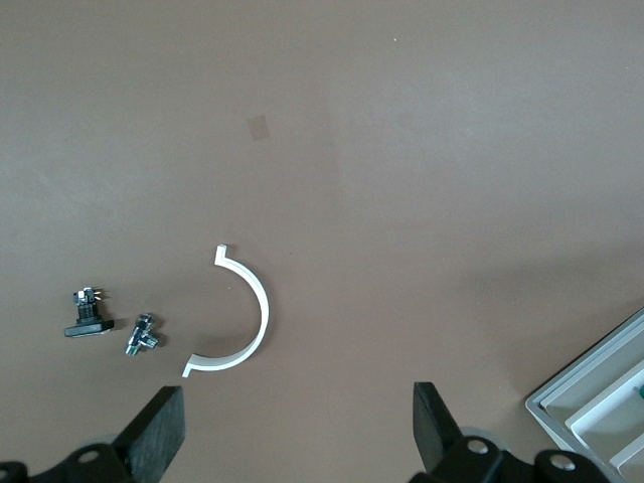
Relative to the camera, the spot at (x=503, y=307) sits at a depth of 56.9 cm.
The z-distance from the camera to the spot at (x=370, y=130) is 52.9 cm.
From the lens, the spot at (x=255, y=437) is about 58.1 cm away.
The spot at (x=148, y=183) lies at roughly 52.7 cm from the camera.
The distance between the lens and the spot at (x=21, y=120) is 51.0 cm.
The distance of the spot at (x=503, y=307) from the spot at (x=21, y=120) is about 71.2 cm.
